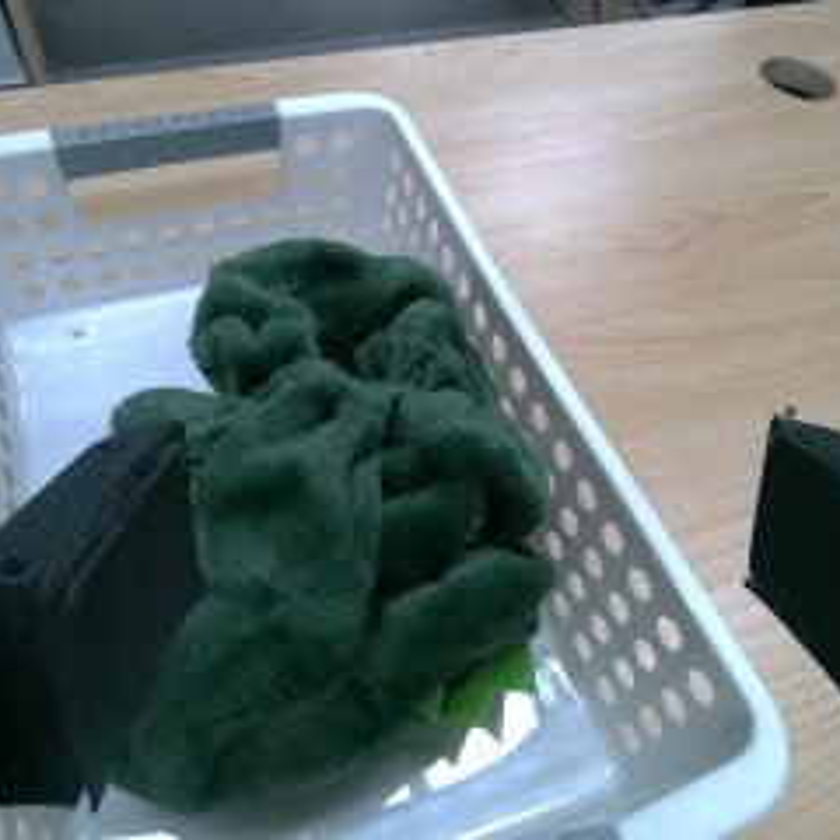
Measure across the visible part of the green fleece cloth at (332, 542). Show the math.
True size ≈ 15.1 cm
Opposite edges: (330, 242), (335, 778)
Size in the image = √((335 - 330)² + (778 - 242)²) = 536 px
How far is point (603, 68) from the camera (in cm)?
45.9
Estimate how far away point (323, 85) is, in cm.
42.1
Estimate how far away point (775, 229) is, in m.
0.38
